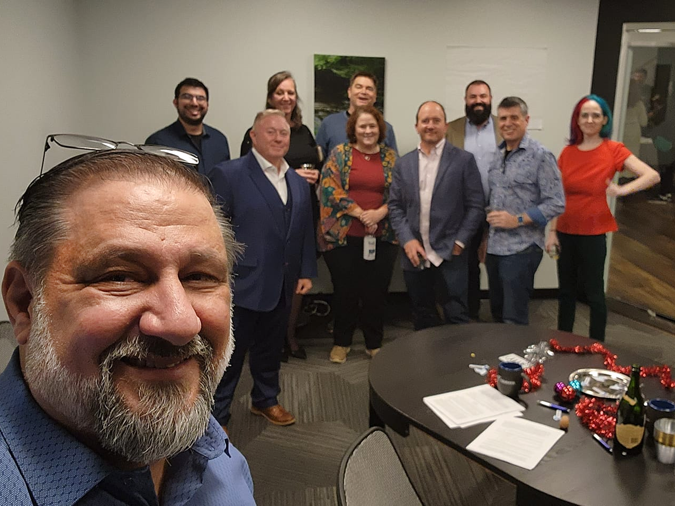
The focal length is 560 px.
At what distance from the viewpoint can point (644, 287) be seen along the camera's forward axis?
4750 mm

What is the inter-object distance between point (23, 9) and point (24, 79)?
0.37m

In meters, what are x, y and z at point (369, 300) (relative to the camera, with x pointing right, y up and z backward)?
(0.21, -0.32, -3.76)

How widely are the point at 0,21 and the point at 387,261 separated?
247 cm

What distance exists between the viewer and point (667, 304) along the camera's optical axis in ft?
14.8

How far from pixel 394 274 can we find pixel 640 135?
2298 millimetres

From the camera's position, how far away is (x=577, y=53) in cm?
478

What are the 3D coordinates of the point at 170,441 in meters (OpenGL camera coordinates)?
(-0.21, -0.24, -0.70)

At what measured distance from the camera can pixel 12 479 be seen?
2.01 ft

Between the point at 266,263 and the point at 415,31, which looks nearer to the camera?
the point at 266,263

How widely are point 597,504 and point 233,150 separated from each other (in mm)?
3752

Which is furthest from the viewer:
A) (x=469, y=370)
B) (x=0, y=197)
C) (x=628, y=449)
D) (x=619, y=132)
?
(x=619, y=132)

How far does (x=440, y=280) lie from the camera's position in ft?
11.6

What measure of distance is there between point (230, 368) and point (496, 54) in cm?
351

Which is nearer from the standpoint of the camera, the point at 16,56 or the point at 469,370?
the point at 469,370

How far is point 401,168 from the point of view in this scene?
3.44 metres

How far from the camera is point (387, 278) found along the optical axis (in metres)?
3.79

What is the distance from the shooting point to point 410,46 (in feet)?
15.1

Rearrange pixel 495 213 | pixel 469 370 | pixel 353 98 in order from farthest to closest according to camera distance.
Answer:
1. pixel 353 98
2. pixel 495 213
3. pixel 469 370

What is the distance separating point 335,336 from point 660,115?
3.08 m

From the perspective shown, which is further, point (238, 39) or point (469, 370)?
point (238, 39)

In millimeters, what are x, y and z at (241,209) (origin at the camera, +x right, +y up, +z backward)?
(-446, 201, -2624)

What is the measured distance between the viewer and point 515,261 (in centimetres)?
329
